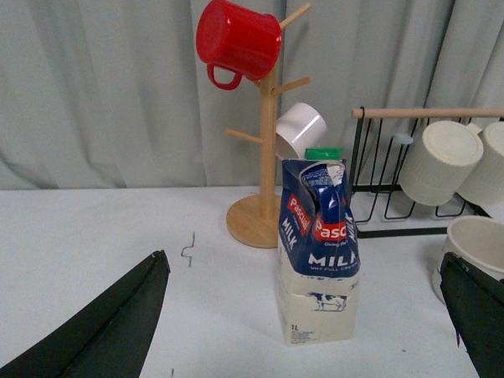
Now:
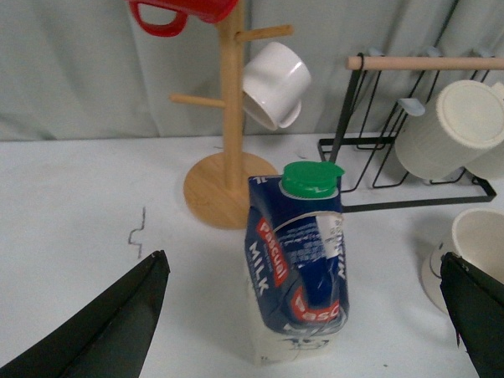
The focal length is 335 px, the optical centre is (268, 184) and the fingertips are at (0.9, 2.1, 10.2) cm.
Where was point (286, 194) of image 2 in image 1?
[307, 160]
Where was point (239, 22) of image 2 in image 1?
[274, 82]
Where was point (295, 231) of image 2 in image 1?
[313, 172]
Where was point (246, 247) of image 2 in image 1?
[280, 225]
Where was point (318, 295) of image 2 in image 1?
[329, 215]
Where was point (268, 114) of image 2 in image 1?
[295, 150]
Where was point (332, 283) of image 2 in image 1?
[338, 203]
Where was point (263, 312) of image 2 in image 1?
[293, 261]
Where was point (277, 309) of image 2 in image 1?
[303, 247]
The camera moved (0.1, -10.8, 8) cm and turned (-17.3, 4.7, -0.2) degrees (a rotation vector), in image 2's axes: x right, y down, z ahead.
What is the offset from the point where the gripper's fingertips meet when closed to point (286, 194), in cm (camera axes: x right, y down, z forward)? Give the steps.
Same point in image 1: (307, 160)
Lens distortion: small
Without the rotation = (307, 160) rotated by (17.3, -4.7, 0.2) degrees = (281, 53)
Disparity in y = 53 - 194 = -141 px
Pixels from centre = 53 - 184 = -131 px
Depth = (focal length * move down - pixels from centre * move ahead) / disparity = (335 * (-10.8) - (-131) * 8) / (-141) = (-3618 - (-1048)) / (-141) = -2570 / (-141) = 18.2 cm
Right of the camera = (x - centre x) * depth / focal length = (286 - 268) * 18.2 / 335 = 1.0 cm
Down from the camera = (y - centre y) * depth / focal length = (194 - 184) * 18.2 / 335 = 0.5 cm
From the fingertips = (right, down, depth) - fingertips = (1.0, 0.5, 18.2) - (0.9, 2.1, 10.2) = (0.1, -1.6, 8.0) cm
If I closed now, would that point be between the fingertips? no
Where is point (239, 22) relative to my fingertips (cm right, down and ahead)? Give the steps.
Same point in image 1: (274, 82)
Lens distortion: small
Without the rotation = (274, 82) rotated by (17.3, -4.7, 0.2) degrees = (246, -44)
Disparity in y = -44 - 22 = -66 px
Pixels from centre = -44 - 184 = -228 px
Depth = (focal length * move down - pixels from centre * move ahead) / disparity = (335 * (-10.8) - (-228) * 8) / (-66) = (-3618 - (-1824)) / (-66) = -1794 / (-66) = 27.2 cm
Right of the camera = (x - centre x) * depth / focal length = (239 - 268) * 27.2 / 335 = -2.4 cm
Down from the camera = (y - centre y) * depth / focal length = (22 - 184) * 27.2 / 335 = -13.2 cm
From the fingertips = (right, down, depth) - fingertips = (-2.4, -13.2, 27.2) - (0.9, 2.1, 10.2) = (-3.3, -15.3, 17.0) cm
If I closed now, would that point be between the fingertips? no
